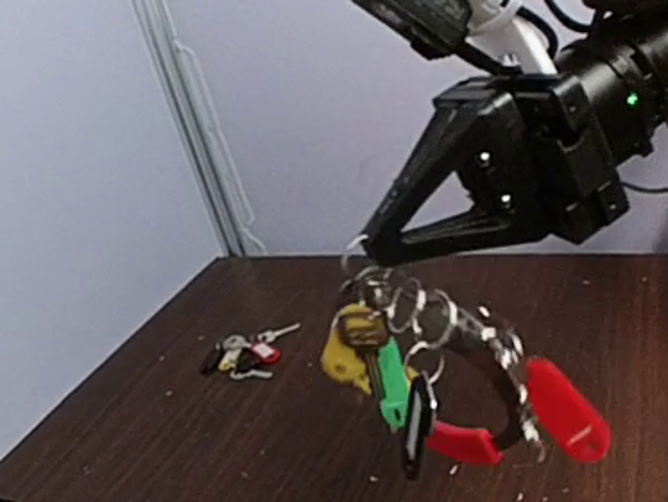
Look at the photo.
| depth reading for the point at (638,128) | 248 millimeters. |
| closer: the point at (518,61) or the point at (255,280) | The point at (518,61). |
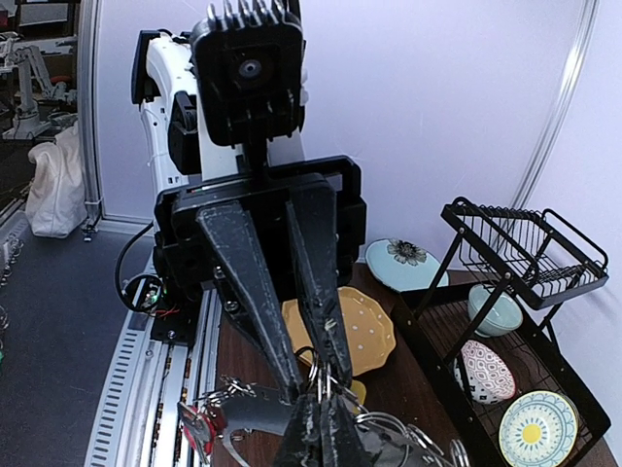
| depth reading for the point at (339,223) | 172 millimeters. |
| closer: the point at (570,76) or the point at (249,153) | The point at (249,153). |
